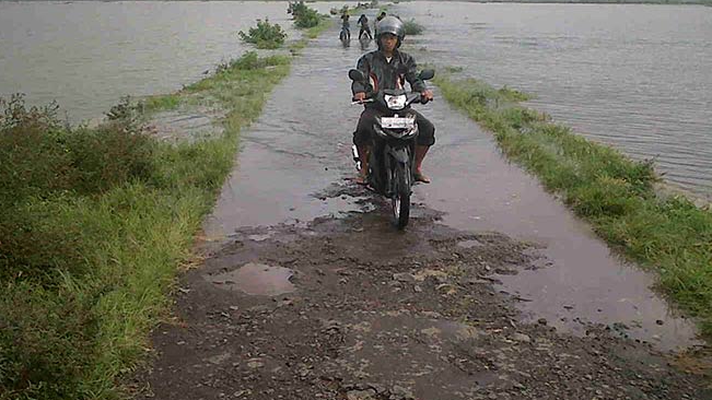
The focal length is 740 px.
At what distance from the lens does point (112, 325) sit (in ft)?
15.0

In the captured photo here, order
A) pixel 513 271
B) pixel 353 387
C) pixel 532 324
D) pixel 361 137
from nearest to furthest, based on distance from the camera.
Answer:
pixel 353 387 < pixel 532 324 < pixel 513 271 < pixel 361 137

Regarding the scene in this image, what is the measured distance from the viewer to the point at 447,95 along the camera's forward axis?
16.2 m

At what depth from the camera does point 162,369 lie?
4.29 m

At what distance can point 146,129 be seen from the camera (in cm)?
1148

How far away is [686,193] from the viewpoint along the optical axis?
9.14m

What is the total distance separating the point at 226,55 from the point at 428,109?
1681cm

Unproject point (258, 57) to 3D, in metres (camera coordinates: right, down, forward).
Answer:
(-3.47, -5.10, 26.46)

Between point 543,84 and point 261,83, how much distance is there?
8294 mm

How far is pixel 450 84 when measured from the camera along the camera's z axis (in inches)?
714

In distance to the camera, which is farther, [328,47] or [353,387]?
[328,47]

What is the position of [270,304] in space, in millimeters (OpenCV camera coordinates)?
(-596, 730, 5210)

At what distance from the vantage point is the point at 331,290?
546cm

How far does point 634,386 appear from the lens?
414 cm

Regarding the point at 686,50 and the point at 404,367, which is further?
the point at 686,50

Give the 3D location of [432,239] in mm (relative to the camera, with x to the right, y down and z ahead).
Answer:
(685, 356, 6600)

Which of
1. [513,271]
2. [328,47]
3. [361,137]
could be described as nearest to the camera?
[513,271]

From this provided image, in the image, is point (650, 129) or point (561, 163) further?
point (650, 129)

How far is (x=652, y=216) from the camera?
710 cm

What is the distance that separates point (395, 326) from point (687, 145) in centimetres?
972

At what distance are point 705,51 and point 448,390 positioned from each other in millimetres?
33227

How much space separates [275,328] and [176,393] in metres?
0.93

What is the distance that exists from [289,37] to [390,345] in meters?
36.7
